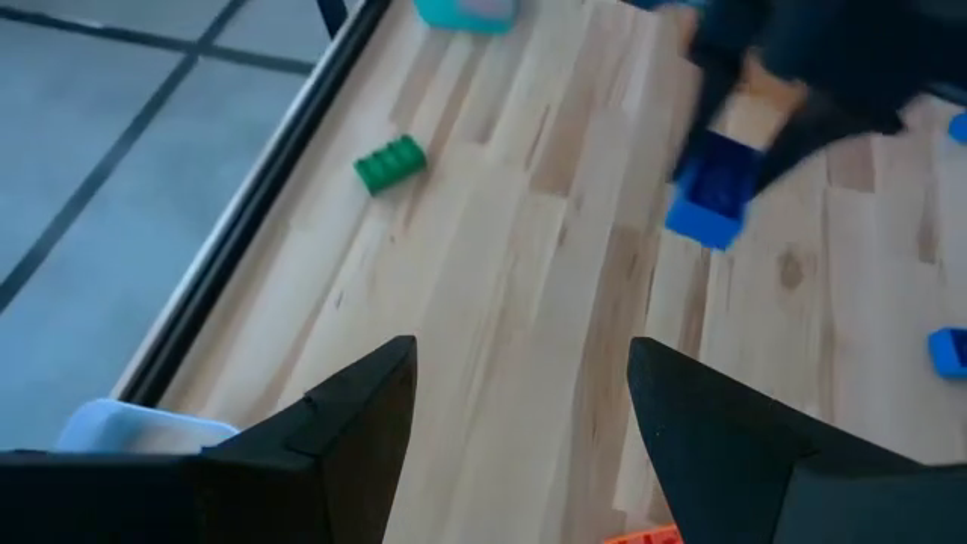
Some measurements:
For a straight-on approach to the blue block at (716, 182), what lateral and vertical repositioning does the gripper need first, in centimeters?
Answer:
Translate 10.5 cm to the right and 1.7 cm up.
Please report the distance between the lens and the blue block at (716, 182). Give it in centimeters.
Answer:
24.4 cm, roughly.
